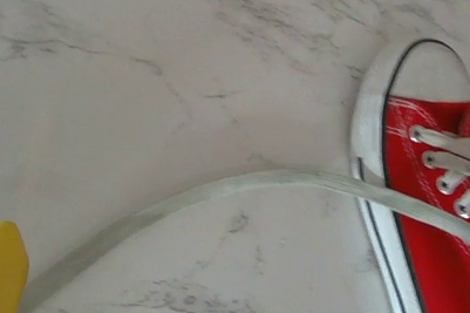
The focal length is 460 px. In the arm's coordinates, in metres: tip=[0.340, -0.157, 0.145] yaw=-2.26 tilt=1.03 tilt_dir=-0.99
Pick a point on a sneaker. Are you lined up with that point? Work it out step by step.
Sneaker: pixel (417, 134)
Spot straight below the gripper: (122, 282)
Gap right in the picture: about 0.150 m
Gap up in the picture: about 0.086 m
Picture right, in the arm's axes = (cos(yaw), sin(yaw)) = (cos(-2.26), sin(-2.26)) = (-0.636, -0.772)
Picture up, in the arm's axes = (-sin(yaw), cos(yaw)) = (0.772, -0.636)
Move = gap right * picture right + gap up * picture up = 0.150 * (-0.636, -0.772) + 0.086 * (0.772, -0.636) = (-0.029, -0.170) m
New position = tip + move = (0.340, -0.157) + (-0.029, -0.170) = (0.311, -0.327) m
Distance to move = sqrt((-0.029)^2 + (-0.170)^2) = 0.172 m
Lined up (within 0.02 m)? 0.172 >= 0.02, so no
